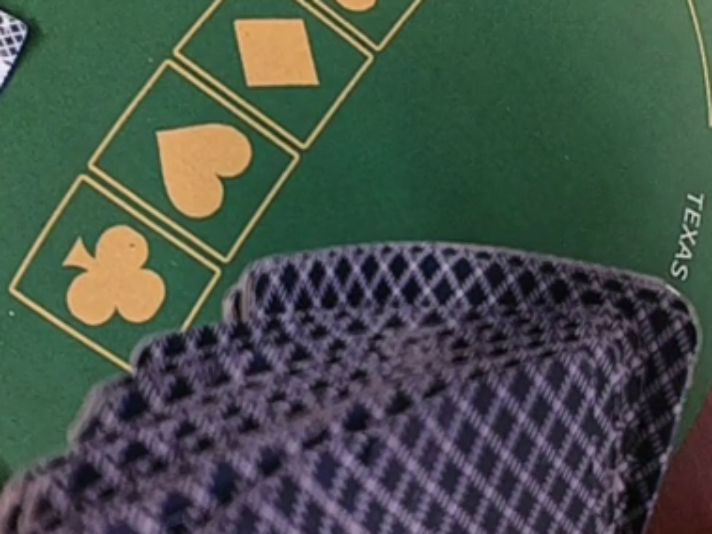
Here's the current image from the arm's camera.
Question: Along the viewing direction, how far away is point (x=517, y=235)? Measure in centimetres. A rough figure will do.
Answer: 24

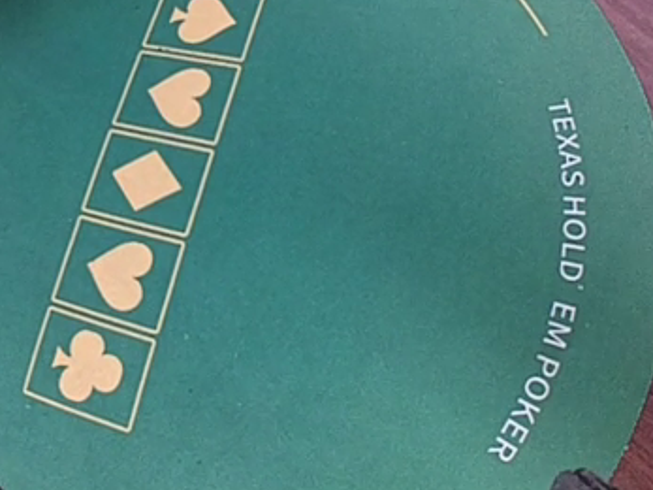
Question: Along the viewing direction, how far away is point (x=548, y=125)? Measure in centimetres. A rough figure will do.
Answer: 28

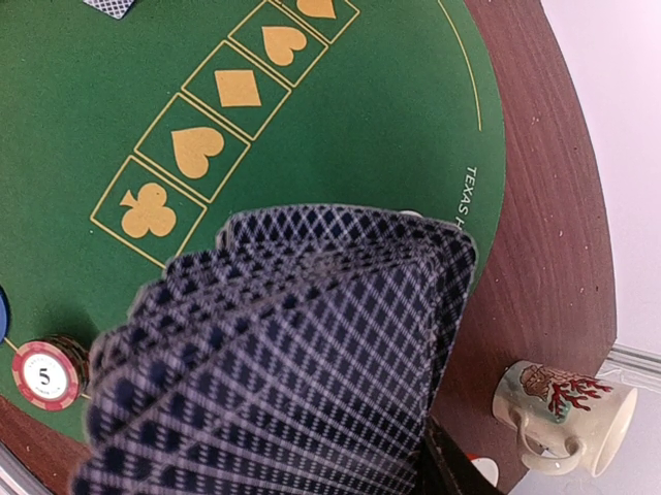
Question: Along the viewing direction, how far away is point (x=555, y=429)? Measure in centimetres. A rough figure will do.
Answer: 24

